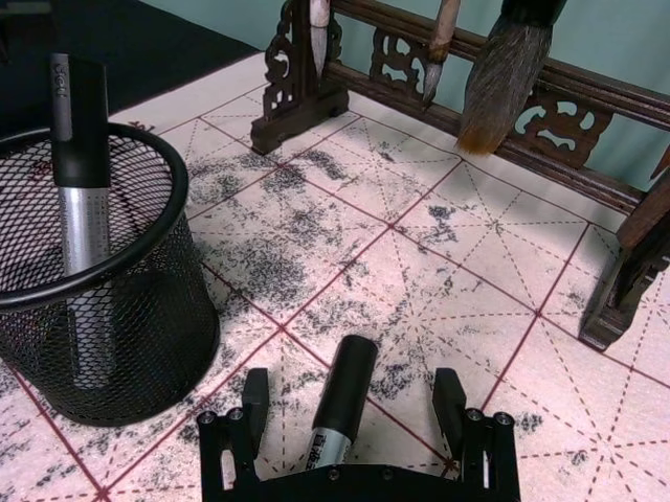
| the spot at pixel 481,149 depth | 8.7 inches |
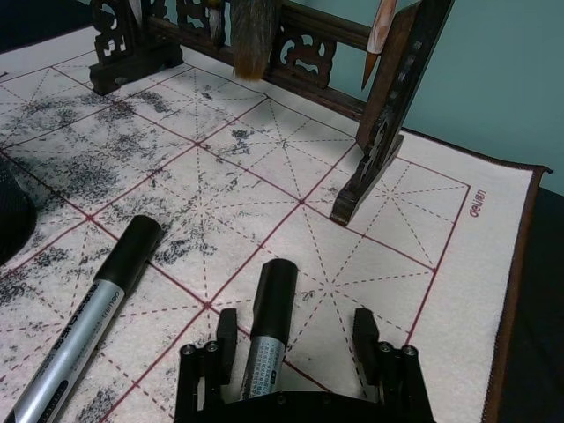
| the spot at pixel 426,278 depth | 8.3 inches |
